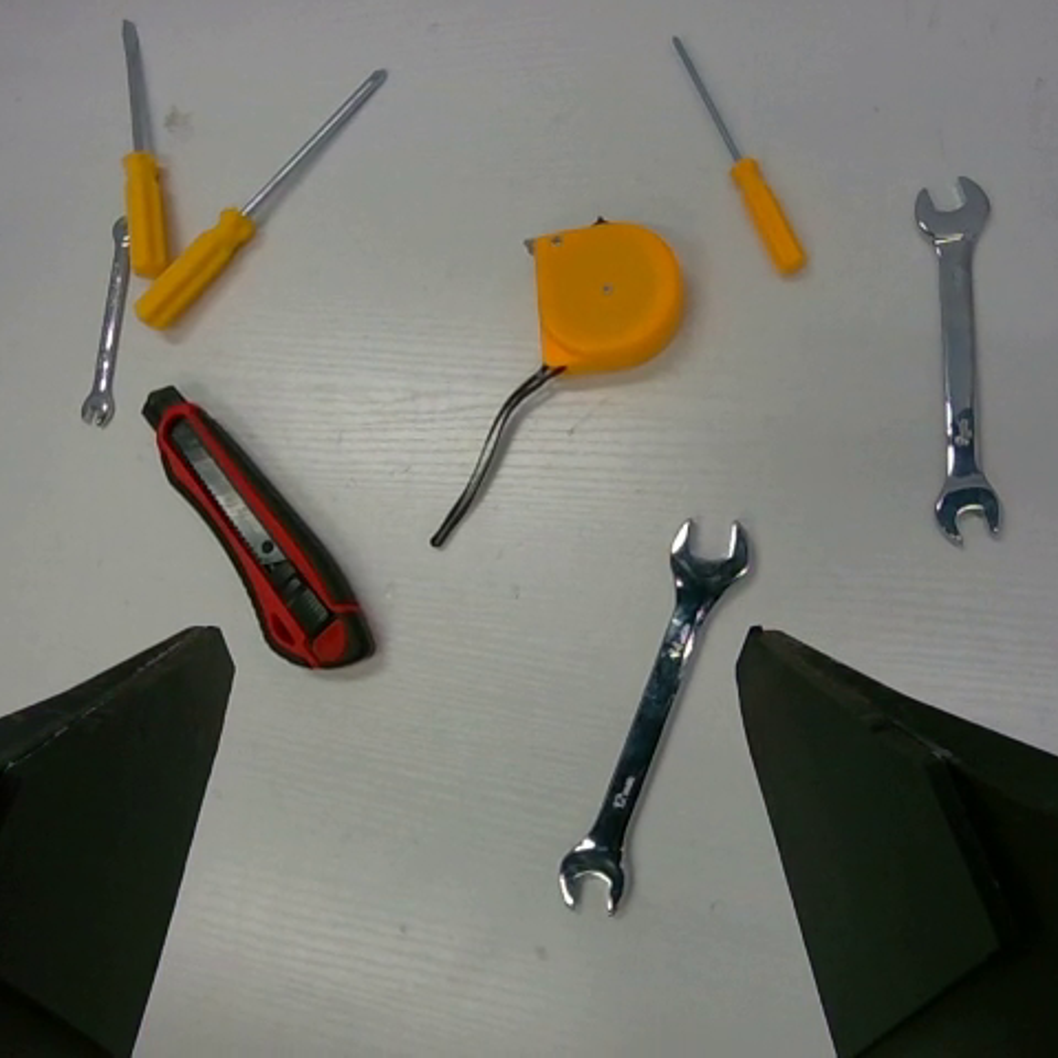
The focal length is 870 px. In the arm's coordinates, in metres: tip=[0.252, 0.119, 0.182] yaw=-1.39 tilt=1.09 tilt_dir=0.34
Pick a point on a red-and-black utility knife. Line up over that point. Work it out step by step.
Red-and-black utility knife: at (305, 607)
Where the gripper would land: (629, 681)
Error right in the image ≈ -0.123 m
Error up in the image ≈ 0.031 m
Image right, in the arm's axes = (cos(yaw), sin(yaw)) = (cos(-1.39), sin(-1.39)) = (0.180, -0.984)
Image up, in the arm's axes = (-sin(yaw), cos(yaw)) = (0.984, 0.180)
Move = error right · image right + error up · image up = -0.123 · (0.180, -0.984) + 0.031 · (0.984, 0.180) = (0.008, 0.127) m
New position = tip + move = (0.252, 0.119) + (0.008, 0.127) = (0.260, 0.246) m
Distance to move = √(0.008² + 0.127²) = 0.127 m
Lined up to begin with (within 0.02 m)? 0.127 ≥ 0.02, so no
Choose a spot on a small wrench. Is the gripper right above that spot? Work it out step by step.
Small wrench: at (100, 406)
Where the gripper would land: (629, 681)
Error right in the image ≈ -0.247 m
Error up in the image ≈ 0.134 m
Image right, in the arm's axes = (cos(yaw), sin(yaw)) = (cos(-1.39), sin(-1.39)) = (0.180, -0.984)
Image up, in the arm's axes = (-sin(yaw), cos(yaw)) = (0.984, 0.180)
Move = error right · image right + error up · image up = -0.247 · (0.180, -0.984) + 0.134 · (0.984, 0.180) = (0.087, 0.267) m
New position = tip + move = (0.252, 0.119) + (0.087, 0.267) = (0.339, 0.386) m
Distance to move = √(0.087² + 0.267²) = 0.281 m
Lined up (within 0.02 m)? 0.281 ≥ 0.02, so no
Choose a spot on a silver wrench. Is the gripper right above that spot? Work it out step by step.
Silver wrench: at (953, 230)
Where the gripper would land: (629, 681)
Error right in the image ≈ 0.126 m
Error up in the image ≈ 0.160 m
Image right, in the arm's axes = (cos(yaw), sin(yaw)) = (cos(-1.39), sin(-1.39)) = (0.180, -0.984)
Image up, in the arm's axes = (-sin(yaw), cos(yaw)) = (0.984, 0.180)
Move = error right · image right + error up · image up = 0.126 · (0.180, -0.984) + 0.160 · (0.984, 0.180) = (0.180, -0.095) m
New position = tip + move = (0.252, 0.119) + (0.180, -0.095) = (0.432, 0.024) m
Distance to move = √(0.180² + (-0.095)²) = 0.204 m
Lined up (within 0.02 m)? 0.204 ≥ 0.02, so no
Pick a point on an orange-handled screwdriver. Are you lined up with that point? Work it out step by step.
Orange-handled screwdriver: at (173, 292)
Where the gripper would land: (629, 681)
Error right in the image ≈ -0.199 m
Error up in the image ≈ 0.179 m
Image right, in the arm's axes = (cos(yaw), sin(yaw)) = (cos(-1.39), sin(-1.39)) = (0.180, -0.984)
Image up, in the arm's axes = (-sin(yaw), cos(yaw)) = (0.984, 0.180)
Move = error right · image right + error up · image up = -0.199 · (0.180, -0.984) + 0.179 · (0.984, 0.180) = (0.140, 0.228) m
New position = tip + move = (0.252, 0.119) + (0.140, 0.228) = (0.392, 0.347) m
Distance to move = √(0.140² + 0.228²) = 0.268 m
Lined up (within 0.02 m)? 0.268 ≥ 0.02, so no
